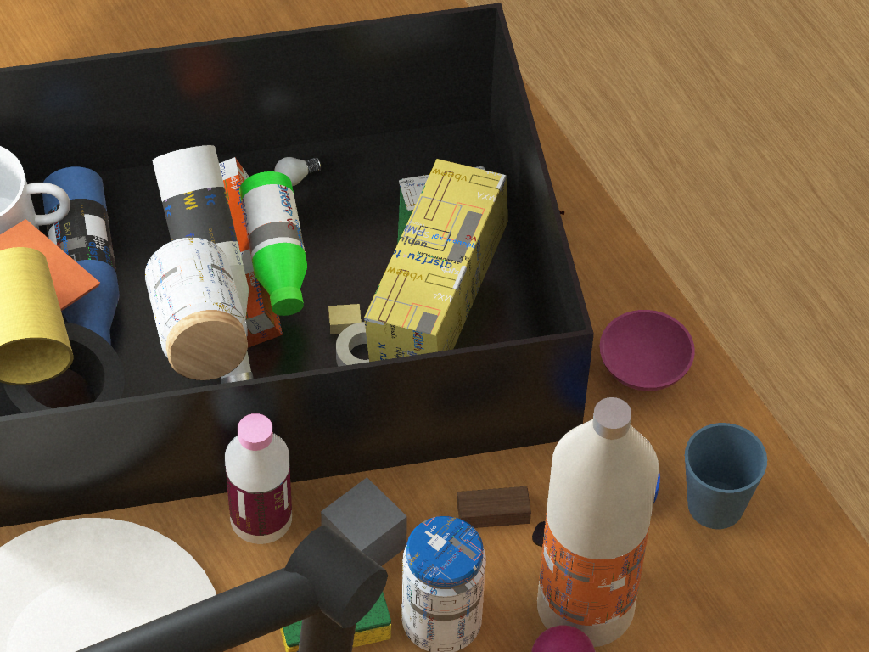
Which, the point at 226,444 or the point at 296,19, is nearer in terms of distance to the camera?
the point at 226,444

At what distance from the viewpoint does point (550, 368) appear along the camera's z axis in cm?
226.1

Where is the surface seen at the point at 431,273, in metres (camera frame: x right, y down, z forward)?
(-0.003, -0.048, 2.318)

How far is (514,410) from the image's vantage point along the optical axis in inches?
90.76

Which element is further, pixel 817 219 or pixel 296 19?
pixel 817 219

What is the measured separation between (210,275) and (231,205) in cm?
21.9

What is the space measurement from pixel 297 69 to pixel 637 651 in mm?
665

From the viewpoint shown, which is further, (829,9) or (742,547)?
(829,9)

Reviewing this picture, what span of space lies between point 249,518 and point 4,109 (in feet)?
1.60

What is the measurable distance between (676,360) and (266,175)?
0.43m

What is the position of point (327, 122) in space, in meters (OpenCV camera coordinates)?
(-0.108, -0.205, 2.542)

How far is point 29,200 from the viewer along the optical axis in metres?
2.39

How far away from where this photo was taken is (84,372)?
7.635 feet

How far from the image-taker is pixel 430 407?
2.27 meters

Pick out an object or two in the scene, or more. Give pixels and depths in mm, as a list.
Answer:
- bulb (297,168): 2511 mm
- bowl (647,350): 2422 mm

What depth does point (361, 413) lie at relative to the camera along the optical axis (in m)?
2.26

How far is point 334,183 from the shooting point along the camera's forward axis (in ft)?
8.31

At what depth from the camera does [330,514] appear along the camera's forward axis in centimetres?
225.0
